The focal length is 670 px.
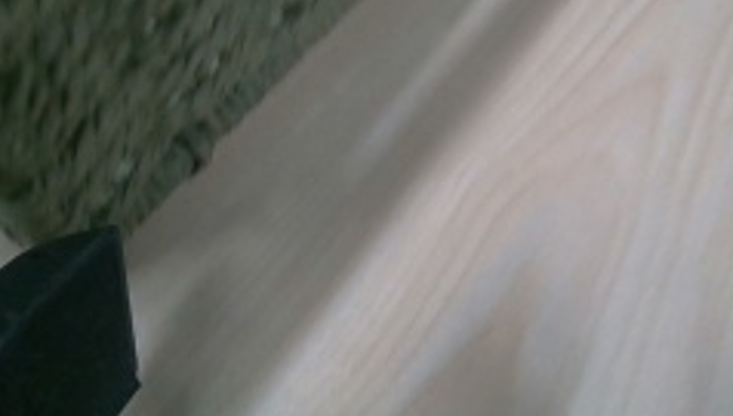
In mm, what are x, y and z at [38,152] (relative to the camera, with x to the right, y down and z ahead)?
(-41, -7, 83)

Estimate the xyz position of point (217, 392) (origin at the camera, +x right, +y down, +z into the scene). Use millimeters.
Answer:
(-25, 30, 111)

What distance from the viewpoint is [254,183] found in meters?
0.127

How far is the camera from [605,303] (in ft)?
0.421

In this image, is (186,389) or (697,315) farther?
(697,315)

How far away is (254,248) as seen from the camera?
0.122 metres

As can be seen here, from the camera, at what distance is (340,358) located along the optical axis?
11.6cm

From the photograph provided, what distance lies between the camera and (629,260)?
133 mm

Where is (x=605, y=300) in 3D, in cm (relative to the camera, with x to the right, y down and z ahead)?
(4.6, 1.8, 12.9)

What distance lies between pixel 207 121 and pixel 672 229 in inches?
3.78

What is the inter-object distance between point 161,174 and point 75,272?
41 millimetres

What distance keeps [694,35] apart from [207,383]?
0.456ft

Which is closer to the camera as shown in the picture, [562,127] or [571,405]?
[571,405]

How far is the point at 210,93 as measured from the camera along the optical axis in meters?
0.114

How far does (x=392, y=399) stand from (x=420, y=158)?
0.157ft

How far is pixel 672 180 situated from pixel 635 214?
0.044ft

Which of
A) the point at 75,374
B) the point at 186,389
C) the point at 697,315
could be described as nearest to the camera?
the point at 75,374

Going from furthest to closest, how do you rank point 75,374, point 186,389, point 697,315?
point 697,315 → point 186,389 → point 75,374

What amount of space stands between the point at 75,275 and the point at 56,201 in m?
0.017

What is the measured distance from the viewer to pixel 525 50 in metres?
0.152

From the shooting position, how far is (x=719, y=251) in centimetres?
13.8

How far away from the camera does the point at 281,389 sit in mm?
112

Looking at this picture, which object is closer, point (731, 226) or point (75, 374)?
point (75, 374)
